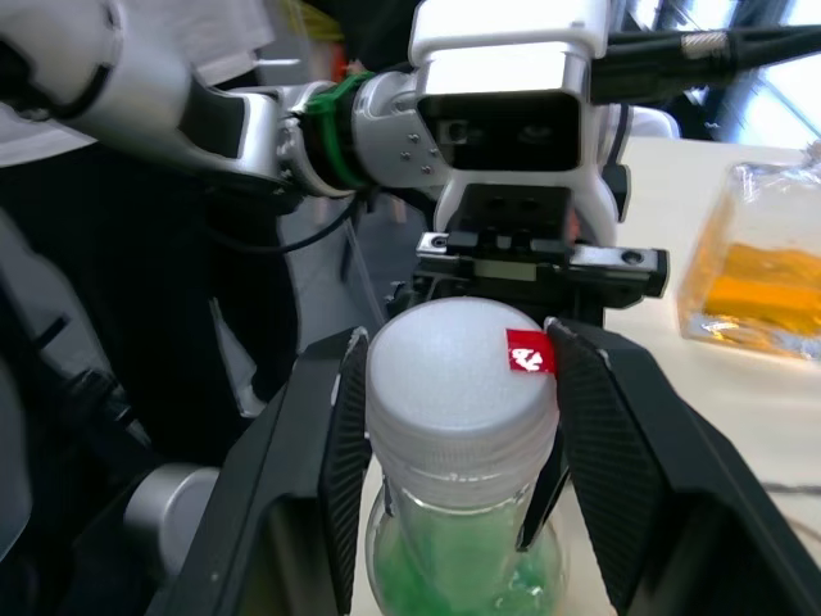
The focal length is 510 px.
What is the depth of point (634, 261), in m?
0.147
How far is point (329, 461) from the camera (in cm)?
6.1
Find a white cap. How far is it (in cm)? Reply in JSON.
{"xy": [459, 424], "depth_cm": 8.7}
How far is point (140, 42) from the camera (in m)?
0.241
